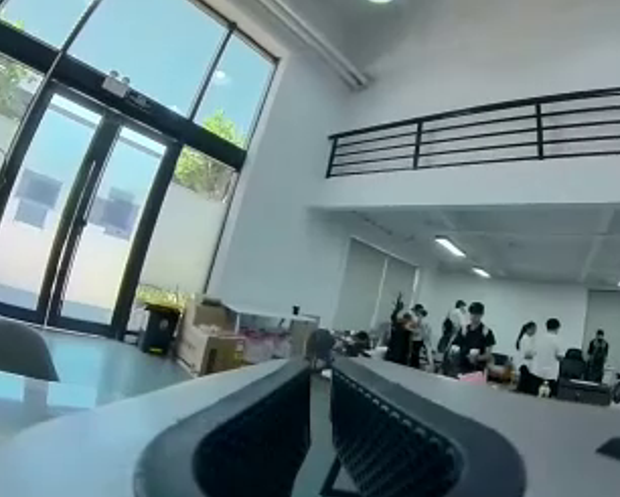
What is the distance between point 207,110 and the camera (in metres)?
3.83

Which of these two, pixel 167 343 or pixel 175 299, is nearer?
pixel 167 343

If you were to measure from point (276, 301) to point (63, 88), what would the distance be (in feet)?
12.65

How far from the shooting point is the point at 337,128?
5.17m

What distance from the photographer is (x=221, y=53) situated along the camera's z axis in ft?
12.58

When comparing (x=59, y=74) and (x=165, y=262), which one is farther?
(x=165, y=262)

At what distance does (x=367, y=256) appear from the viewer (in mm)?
5926

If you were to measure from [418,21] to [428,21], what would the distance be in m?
0.22

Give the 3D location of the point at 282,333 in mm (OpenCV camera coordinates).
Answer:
(-362, 1130, 4007)

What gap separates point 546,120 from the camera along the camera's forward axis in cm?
278.0

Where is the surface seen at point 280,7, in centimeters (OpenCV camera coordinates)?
(-46.1, -351.0, 366.6)

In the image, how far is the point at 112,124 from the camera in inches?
119.35

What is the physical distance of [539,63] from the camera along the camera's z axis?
2.83 m

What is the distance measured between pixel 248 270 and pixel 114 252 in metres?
1.71

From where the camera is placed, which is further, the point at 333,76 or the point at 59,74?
the point at 333,76

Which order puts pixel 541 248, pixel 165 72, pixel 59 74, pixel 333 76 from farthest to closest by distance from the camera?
pixel 333 76, pixel 541 248, pixel 165 72, pixel 59 74

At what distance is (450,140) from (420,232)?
218.4 centimetres

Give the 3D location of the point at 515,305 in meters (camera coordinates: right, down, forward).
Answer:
(4.527, 1.351, 5.996)

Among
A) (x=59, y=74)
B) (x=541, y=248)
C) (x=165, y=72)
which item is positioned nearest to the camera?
(x=59, y=74)

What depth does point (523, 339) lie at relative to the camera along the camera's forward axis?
477.5 centimetres

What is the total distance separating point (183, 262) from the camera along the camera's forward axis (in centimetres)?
384.8

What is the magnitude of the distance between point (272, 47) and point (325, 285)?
13.238 ft

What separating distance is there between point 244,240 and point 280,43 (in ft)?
10.19
